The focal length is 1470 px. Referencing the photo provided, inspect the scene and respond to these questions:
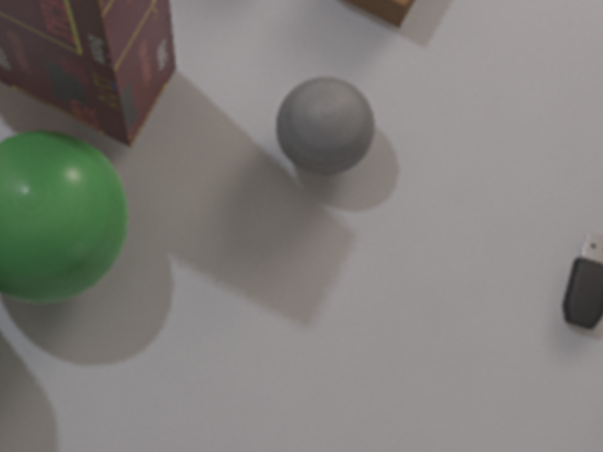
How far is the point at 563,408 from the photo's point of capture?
58.7cm

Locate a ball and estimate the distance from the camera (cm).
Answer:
(41, 217), 52.8 cm

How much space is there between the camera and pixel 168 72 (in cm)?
60.2

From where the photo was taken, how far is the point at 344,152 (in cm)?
57.5

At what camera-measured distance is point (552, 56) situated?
62.3 cm

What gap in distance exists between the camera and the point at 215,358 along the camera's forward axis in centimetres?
58.5
